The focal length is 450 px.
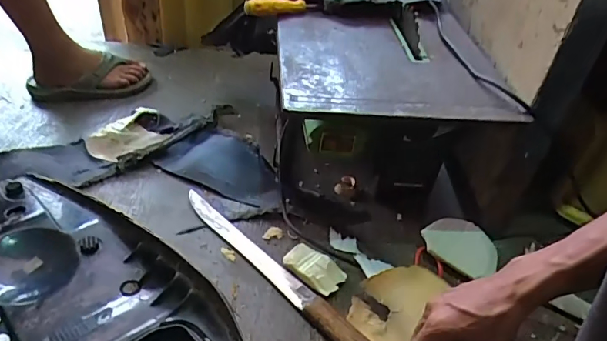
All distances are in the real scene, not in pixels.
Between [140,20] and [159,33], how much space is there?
2.27 inches

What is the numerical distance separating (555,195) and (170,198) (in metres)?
0.663

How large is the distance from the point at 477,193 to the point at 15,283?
0.653 m

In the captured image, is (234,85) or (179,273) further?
(234,85)

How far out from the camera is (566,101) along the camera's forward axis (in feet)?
2.037

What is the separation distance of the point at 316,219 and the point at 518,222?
35.8 cm

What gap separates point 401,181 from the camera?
768 millimetres

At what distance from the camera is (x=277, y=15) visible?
0.760m

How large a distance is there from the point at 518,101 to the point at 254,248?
0.422 metres

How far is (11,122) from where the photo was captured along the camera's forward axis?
0.848 metres

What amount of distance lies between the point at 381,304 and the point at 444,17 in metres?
0.549

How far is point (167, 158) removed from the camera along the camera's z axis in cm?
80.7

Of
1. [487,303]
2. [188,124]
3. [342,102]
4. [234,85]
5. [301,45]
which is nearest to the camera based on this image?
[487,303]

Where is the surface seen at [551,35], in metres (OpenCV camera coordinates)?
(0.312, -0.169, 0.591)

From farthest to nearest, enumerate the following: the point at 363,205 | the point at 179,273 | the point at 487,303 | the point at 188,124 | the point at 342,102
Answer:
the point at 188,124
the point at 363,205
the point at 342,102
the point at 179,273
the point at 487,303

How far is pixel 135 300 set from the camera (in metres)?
0.517

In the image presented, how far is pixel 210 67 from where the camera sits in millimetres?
974

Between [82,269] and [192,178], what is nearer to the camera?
[82,269]

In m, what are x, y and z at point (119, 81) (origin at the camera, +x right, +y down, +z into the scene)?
(-0.377, -0.182, 0.922)

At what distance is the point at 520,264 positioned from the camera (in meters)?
0.450

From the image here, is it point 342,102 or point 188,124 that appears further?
point 188,124

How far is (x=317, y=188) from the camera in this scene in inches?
31.95

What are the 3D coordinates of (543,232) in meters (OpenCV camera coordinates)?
(0.413, 0.108, 0.788)
